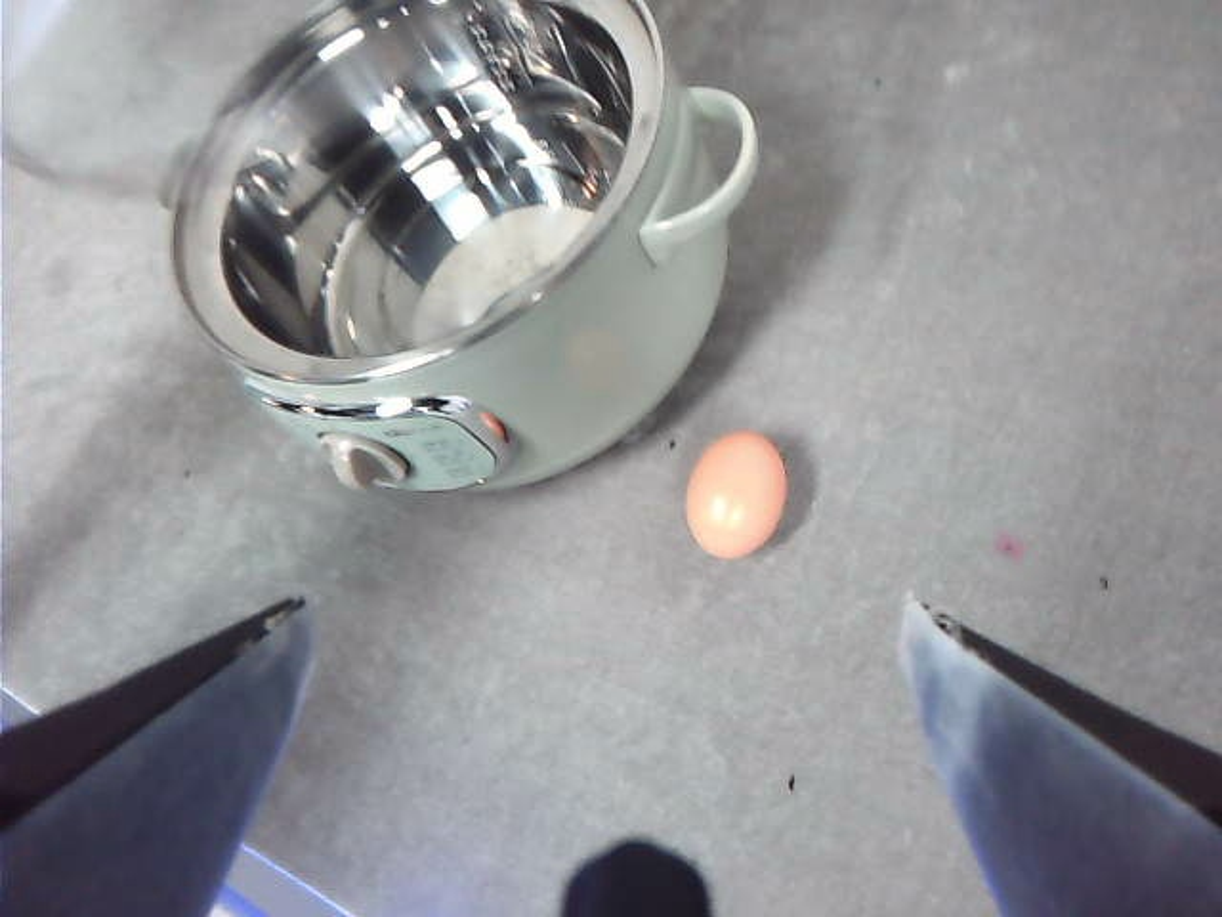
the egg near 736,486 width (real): 4.3 centimetres
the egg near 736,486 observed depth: 36.5 centimetres
